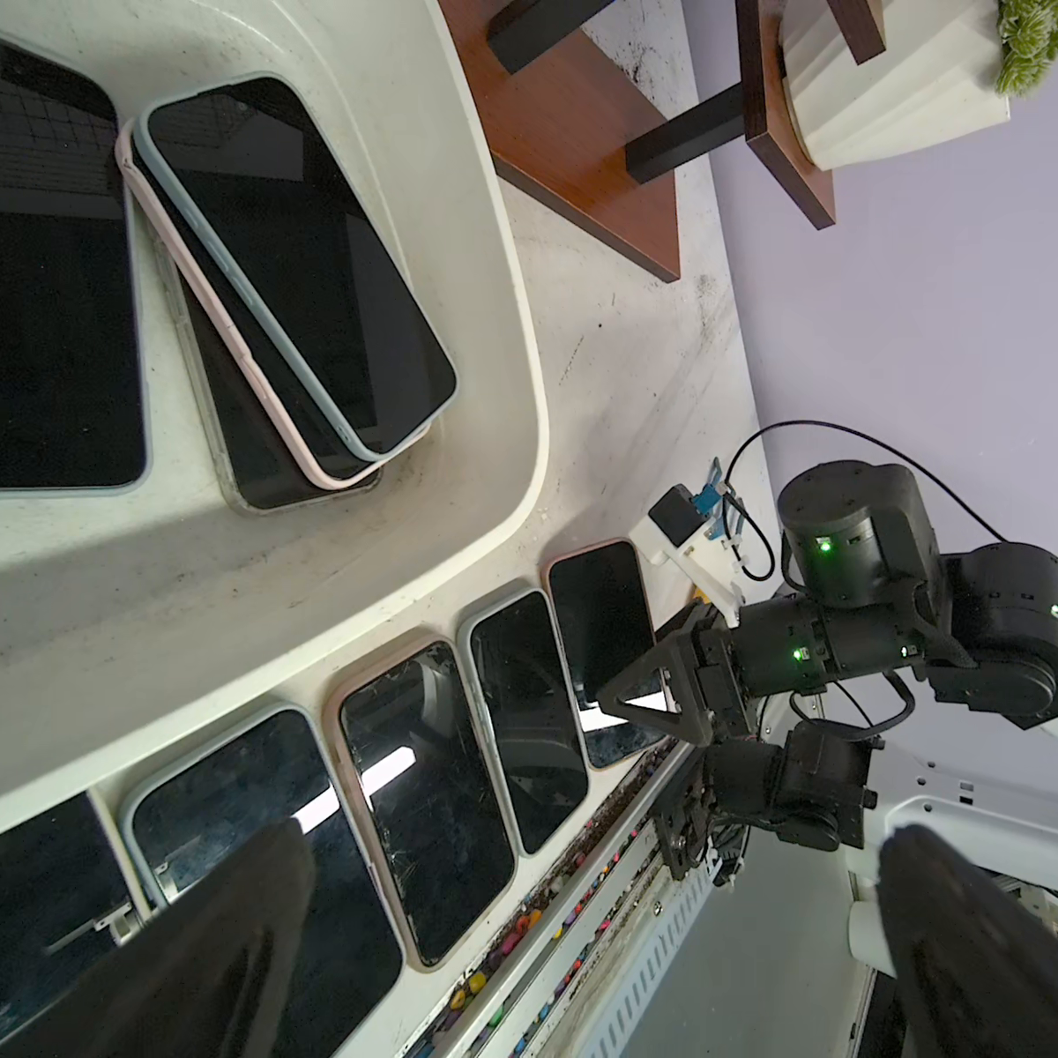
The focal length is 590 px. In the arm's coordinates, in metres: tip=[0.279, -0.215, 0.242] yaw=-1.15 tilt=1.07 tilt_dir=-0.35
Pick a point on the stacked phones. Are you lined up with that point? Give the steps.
Stacked phones: pixel (290, 276)
Going straight down, the gripper lands at: (159, 744)
Error right in the image ~ 0.015 m
Error up in the image ~ 0.181 m
Image right, in the arm's axes = (cos(yaw), sin(yaw)) = (cos(-1.15), sin(-1.15)) = (0.408, -0.913)
Image up, in the arm's axes = (-sin(yaw), cos(yaw)) = (0.913, 0.408)
Move = error right * image right + error up * image up = 0.015 * (0.408, -0.913) + 0.181 * (0.913, 0.408) = (0.171, 0.060) m
Goal = tip + move = (0.279, -0.215) + (0.171, 0.060) = (0.450, -0.155) m
Length of the move = sqrt(0.171**2 + 0.060**2) = 0.181 m
Lined up (within 0.02 m)? 0.181 >= 0.02, so no
